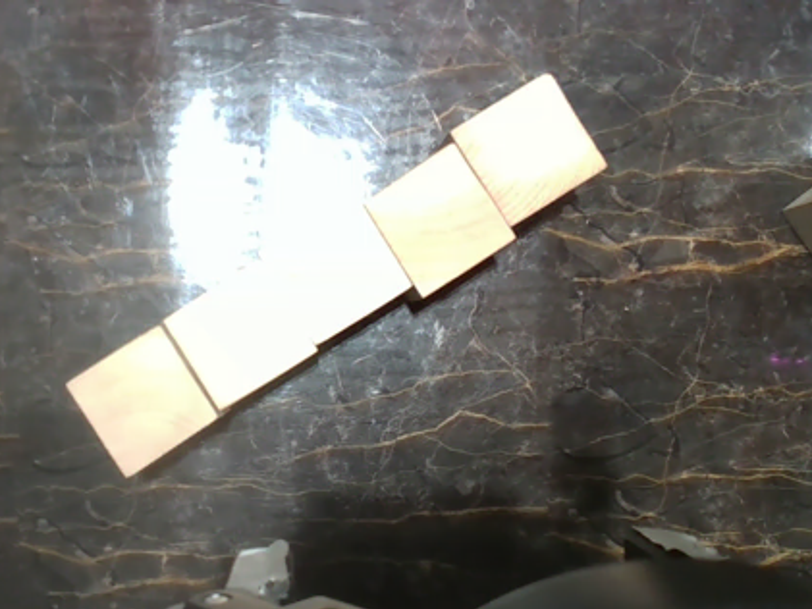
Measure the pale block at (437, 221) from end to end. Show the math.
True span ≈ 4.9 cm
Edges: (405, 173), (469, 268)
Span in the image = √((469 - 405)² + (268 - 173)²) = 115 px
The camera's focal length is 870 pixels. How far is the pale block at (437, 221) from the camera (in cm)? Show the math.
Distance = focal length × true span / span in the image = 870 × 4.9 / 115 = 37.1 cm
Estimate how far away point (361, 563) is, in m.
0.427
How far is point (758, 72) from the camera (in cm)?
42.0
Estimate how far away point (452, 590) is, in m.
0.427
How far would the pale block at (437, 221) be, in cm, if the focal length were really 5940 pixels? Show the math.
Distance = focal length × true span / span in the image = 5940 × 4.9 / 115 = 253.1 cm
